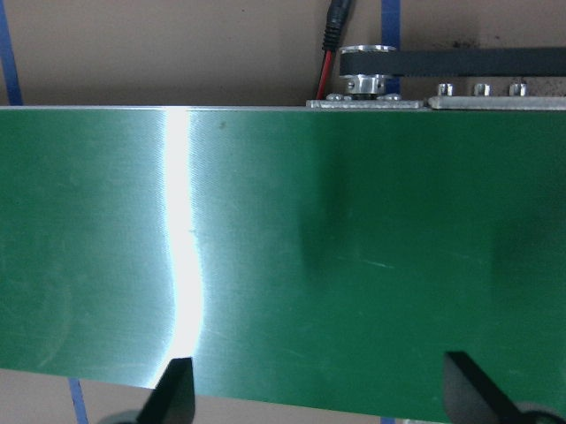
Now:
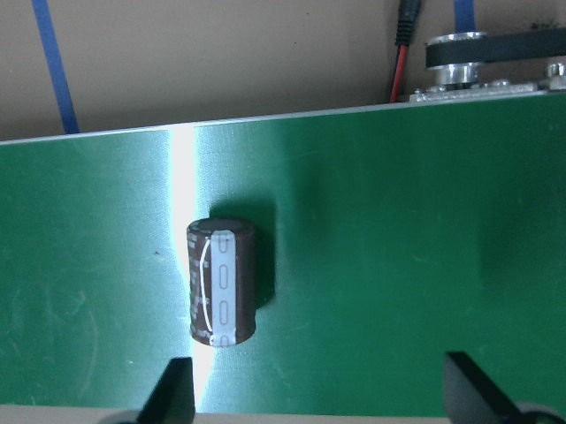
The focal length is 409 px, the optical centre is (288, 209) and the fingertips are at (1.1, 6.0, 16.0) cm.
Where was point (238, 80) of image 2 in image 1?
[173, 68]
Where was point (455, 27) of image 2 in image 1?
[380, 38]
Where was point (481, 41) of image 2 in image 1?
[389, 55]
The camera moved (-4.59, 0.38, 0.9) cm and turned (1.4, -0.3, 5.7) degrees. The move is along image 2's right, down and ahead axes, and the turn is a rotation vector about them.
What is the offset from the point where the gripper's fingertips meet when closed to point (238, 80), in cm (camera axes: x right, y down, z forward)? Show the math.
In image 1: (173, 68)
Lens distortion: small
Corrected for the turn = (173, 68) rotated by (-1.4, 0.3, -5.7) degrees = (163, 91)
Disparity in x = 163 - 238 = -75 px
Pixels from centre = 163 - 288 = -125 px
Depth = (focal length * move right - pixels from centre * move ahead) / disparity = (409 * (-4.59) - (-125) * 0.9) / (-75) = (-1877.31 - (-112.5)) / (-75) = -1764.81 / (-75) = 23.5 cm
Right of the camera = (x - centre x) * depth / focal length = (238 - 288) * 23.5 / 409 = -2.9 cm
Down from the camera = (y - centre y) * depth / focal length = (80 - 209) * 23.5 / 409 = -7.4 cm
From the fingertips = (right, down, depth) - fingertips = (-2.9, -7.4, 23.5) - (1.1, 6.0, 16.0) = (-4.0, -13.4, 7.5) cm
Between the fingers? no
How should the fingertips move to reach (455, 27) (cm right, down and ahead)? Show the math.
In image 1: (380, 38)
Lens distortion: small
Corrected for the turn = (380, 38) rotated by (-1.4, 0.3, -5.7) degrees = (365, 41)
Disparity in x = 365 - 455 = -90 px
Pixels from centre = 365 - 288 = 77 px
Depth = (focal length * move right - pixels from centre * move ahead) / disparity = (409 * (-4.59) - 77 * 0.9) / (-90) = (-1877.31 - 69.3) / (-90) = -1946.61 / (-90) = 21.6 cm
Right of the camera = (x - centre x) * depth / focal length = (455 - 288) * 21.6 / 409 = 8.8 cm
Down from the camera = (y - centre y) * depth / focal length = (27 - 209) * 21.6 / 409 = -9.6 cm
From the fingertips = (right, down, depth) - fingertips = (8.8, -9.6, 21.6) - (1.1, 6.0, 16.0) = (7.7, -15.6, 5.6) cm
Between the fingers? no
